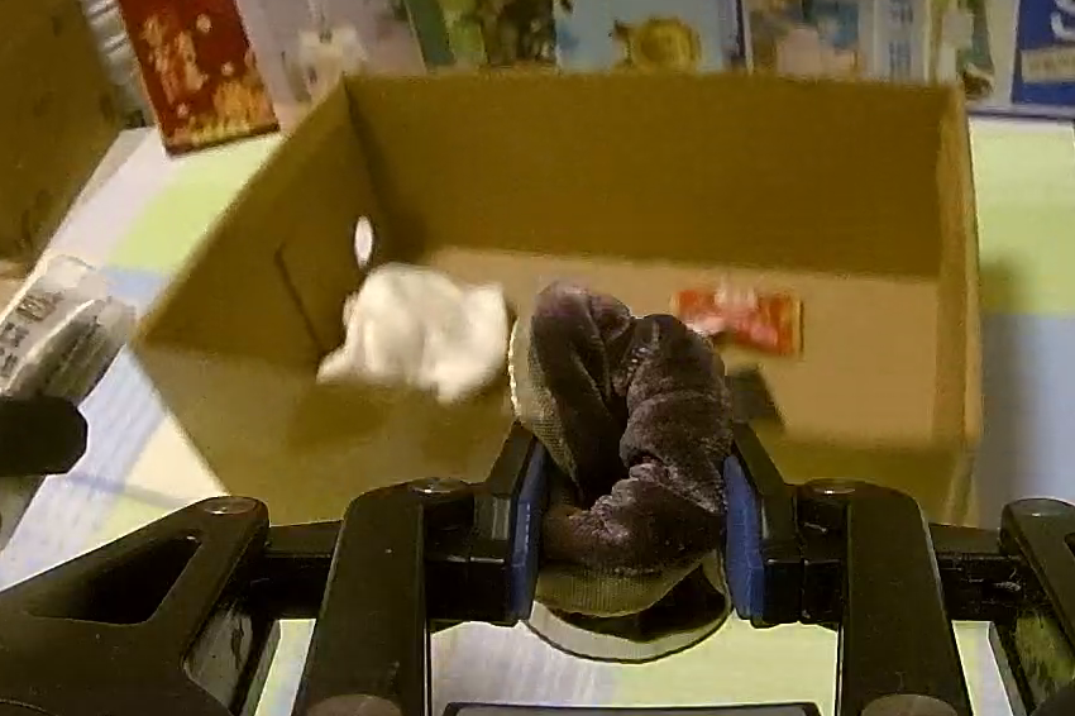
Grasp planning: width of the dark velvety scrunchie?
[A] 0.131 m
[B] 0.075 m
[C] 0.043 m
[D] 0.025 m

D

